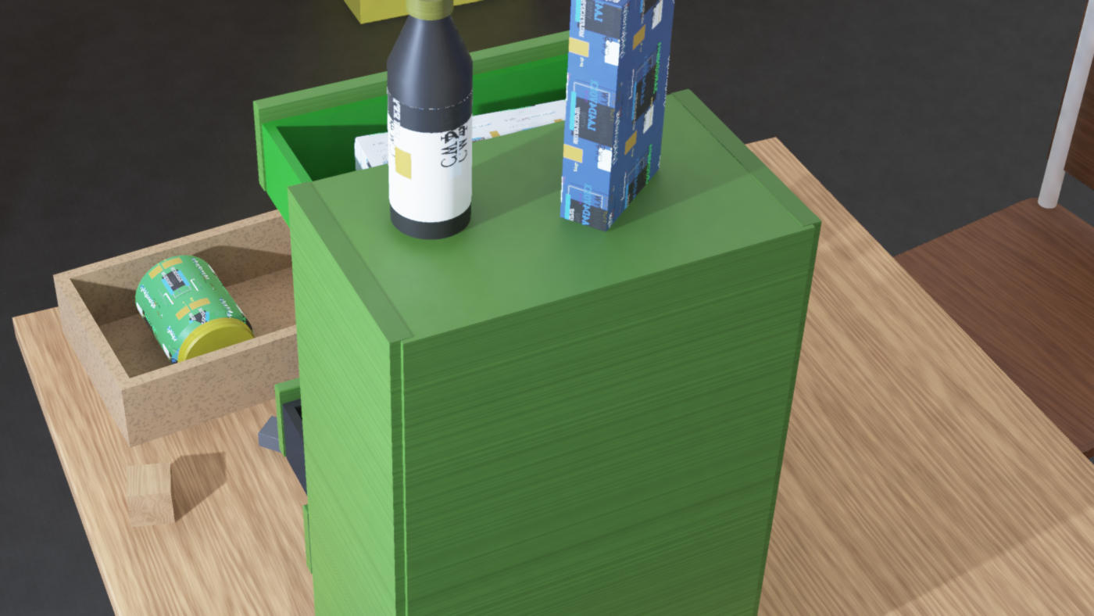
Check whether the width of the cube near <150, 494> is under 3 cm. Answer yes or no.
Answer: no
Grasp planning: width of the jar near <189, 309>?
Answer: To grasp the jar near <189, 309>, the gripper must open about 8 cm.
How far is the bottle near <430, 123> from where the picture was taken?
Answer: In this image, the depth of the bottle near <430, 123> is roughly 117 cm.
